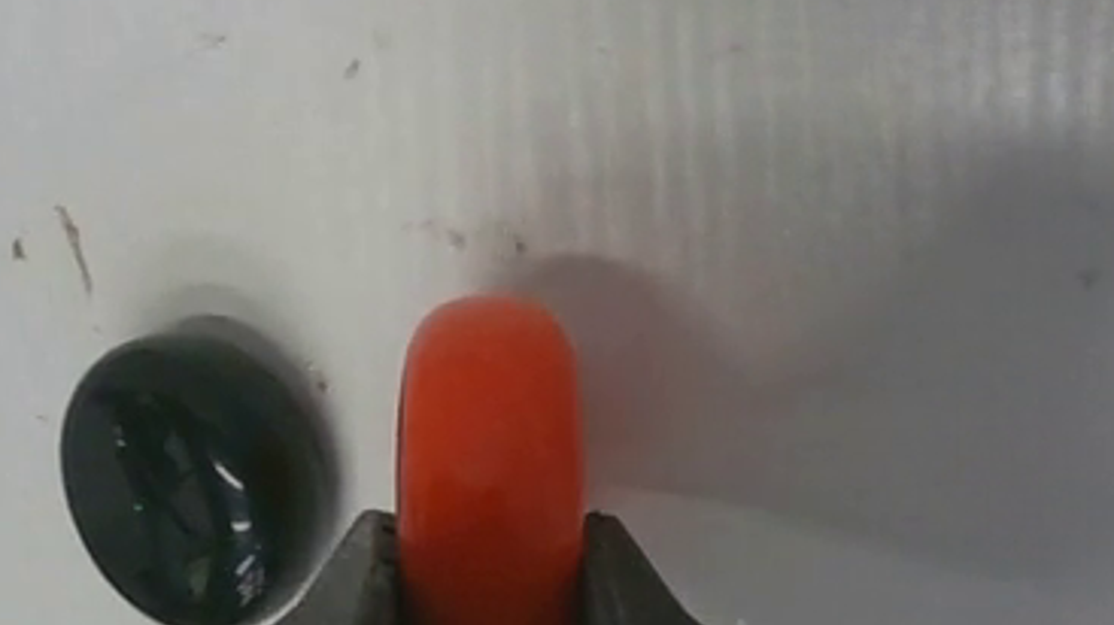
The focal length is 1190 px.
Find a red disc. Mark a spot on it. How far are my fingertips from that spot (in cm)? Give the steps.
Where the fingertips would meet: at (497, 536), depth ≈ 14.9 cm
Red disc: at (487, 432), depth ≈ 12.2 cm
Ahead = object depth − fingertip depth = 12.2 − 14.9 = -2.7 cm
Right of the fingertips ≈ -0.1 cm
Down from the fingertips ≈ -1.4 cm
Distance = √(ahead² + right² + down²) = √((-2.7)² + (-0.1)² + (-1.4)²) = 3.0 cm
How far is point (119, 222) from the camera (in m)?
0.20
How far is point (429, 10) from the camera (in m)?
0.15
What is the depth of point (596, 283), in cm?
15.3
